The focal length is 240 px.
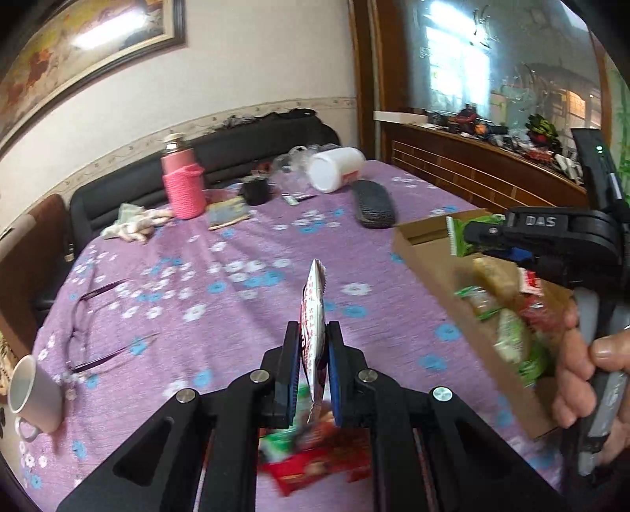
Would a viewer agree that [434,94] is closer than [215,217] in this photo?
No

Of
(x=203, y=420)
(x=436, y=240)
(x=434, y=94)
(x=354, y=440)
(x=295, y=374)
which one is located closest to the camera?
(x=203, y=420)

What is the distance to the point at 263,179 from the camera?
47.1 cm

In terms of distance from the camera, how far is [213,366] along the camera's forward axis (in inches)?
8.02

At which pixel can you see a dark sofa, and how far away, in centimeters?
(221, 157), 125.2 centimeters

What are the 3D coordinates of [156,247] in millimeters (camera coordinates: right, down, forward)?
(-290, -32, 379)

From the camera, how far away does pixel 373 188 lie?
0.419m

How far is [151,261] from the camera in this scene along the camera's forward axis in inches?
13.78

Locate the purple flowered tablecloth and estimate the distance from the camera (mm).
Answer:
(221,275), 302 mm

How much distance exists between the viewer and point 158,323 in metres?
0.246

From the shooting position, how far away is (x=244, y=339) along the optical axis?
226 mm

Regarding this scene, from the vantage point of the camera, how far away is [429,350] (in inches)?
7.89

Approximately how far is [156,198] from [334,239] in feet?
4.167

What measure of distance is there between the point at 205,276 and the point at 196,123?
146.3 centimetres

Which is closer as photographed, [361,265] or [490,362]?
[490,362]

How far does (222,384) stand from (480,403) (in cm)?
23.1

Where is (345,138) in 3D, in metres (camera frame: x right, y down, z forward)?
(0.258, -1.012, 1.739)

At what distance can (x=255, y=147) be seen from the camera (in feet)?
4.292

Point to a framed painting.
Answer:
(85,47)

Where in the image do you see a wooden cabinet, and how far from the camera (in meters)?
(480, 166), 0.759 meters

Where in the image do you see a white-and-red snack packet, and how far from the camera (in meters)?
(313, 314), 0.103 meters

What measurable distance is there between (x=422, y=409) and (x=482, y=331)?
15.6 cm

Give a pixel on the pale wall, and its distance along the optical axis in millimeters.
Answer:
(256, 67), 1188 millimeters
